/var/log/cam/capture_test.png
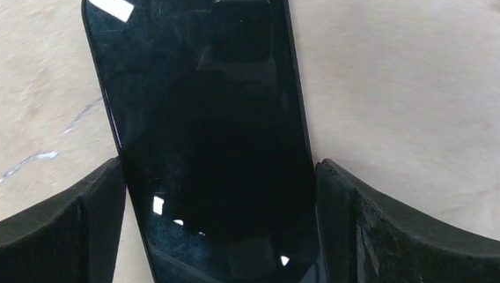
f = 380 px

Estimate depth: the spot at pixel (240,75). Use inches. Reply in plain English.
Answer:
I'd say 5.5 inches.
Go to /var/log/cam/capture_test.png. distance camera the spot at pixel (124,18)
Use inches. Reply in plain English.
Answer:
About 5.2 inches from the camera.
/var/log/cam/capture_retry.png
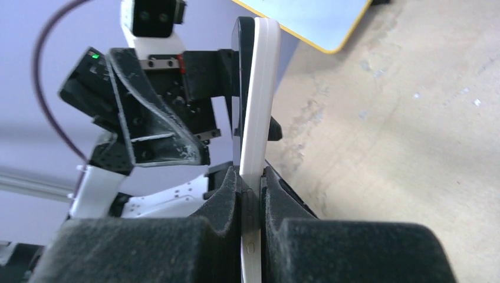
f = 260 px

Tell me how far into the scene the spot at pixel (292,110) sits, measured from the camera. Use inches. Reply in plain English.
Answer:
About 23.6 inches from the camera.
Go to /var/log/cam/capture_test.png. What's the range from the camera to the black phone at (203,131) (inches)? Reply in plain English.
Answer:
Around 5.7 inches.
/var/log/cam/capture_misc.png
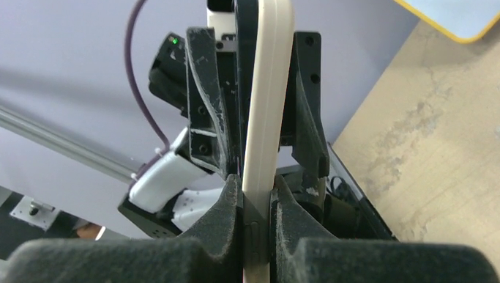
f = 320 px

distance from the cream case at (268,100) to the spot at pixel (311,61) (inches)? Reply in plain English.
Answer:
roughly 5.6 inches
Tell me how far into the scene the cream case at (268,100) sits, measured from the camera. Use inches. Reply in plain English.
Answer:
4.3 inches from the camera.
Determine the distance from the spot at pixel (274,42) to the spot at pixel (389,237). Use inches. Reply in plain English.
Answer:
Close to 15.9 inches.
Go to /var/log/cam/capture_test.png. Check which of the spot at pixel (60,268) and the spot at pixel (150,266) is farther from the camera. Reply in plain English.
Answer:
The spot at pixel (150,266).
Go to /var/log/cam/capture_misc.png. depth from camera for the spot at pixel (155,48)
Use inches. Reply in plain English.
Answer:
26.3 inches from the camera.
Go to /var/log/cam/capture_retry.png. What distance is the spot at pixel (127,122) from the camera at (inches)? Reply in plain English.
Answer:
The spot at pixel (127,122) sits about 8.4 inches away.
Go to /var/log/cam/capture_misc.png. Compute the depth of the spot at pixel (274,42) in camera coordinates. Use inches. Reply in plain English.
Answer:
Its depth is about 4.1 inches.
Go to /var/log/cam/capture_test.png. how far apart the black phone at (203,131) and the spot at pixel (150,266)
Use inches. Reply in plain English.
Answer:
Roughly 2.5 inches.
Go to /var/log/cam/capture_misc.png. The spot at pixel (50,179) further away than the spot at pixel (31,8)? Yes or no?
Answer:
Yes
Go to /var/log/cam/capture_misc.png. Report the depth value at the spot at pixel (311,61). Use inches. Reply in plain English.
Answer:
Close to 9.4 inches.
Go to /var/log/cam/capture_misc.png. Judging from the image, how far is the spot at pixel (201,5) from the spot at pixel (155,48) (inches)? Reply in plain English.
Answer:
I get 5.1 inches.
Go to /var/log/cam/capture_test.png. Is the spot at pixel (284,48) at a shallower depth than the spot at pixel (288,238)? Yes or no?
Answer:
Yes
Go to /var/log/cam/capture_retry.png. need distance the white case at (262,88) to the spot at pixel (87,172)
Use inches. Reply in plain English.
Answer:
I get 14.2 inches.
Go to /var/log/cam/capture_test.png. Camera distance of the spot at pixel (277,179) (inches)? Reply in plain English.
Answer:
I'd say 6.0 inches.
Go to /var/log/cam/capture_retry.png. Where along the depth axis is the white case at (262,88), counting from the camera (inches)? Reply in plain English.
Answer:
Its depth is about 4.3 inches.
